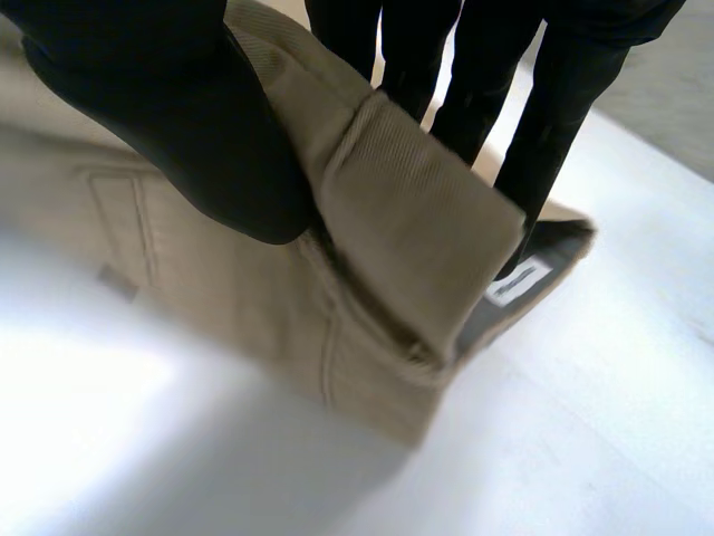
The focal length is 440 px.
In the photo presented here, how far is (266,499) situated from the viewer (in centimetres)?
15.6

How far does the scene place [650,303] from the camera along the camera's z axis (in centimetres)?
32.6

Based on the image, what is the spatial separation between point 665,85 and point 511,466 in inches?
24.38

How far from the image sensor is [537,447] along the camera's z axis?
20.7 centimetres

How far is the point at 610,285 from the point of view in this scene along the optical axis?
32.3 centimetres

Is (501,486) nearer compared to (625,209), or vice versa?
(501,486)

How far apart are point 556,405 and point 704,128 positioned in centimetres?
57.2

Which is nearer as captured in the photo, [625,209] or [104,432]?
[104,432]

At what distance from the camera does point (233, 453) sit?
0.161 meters

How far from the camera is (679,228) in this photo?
17.48 inches

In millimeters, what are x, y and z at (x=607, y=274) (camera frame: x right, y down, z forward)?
(193, 7, 332)

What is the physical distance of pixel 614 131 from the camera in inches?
23.55

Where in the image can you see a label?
(508, 286)

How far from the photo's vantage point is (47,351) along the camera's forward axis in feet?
0.532

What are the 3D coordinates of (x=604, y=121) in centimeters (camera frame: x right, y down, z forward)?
(35.6, -20.3, 61.7)

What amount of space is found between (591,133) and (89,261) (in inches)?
23.01

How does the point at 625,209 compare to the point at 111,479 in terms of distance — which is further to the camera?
the point at 625,209

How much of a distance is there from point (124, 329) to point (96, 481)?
0.180 ft
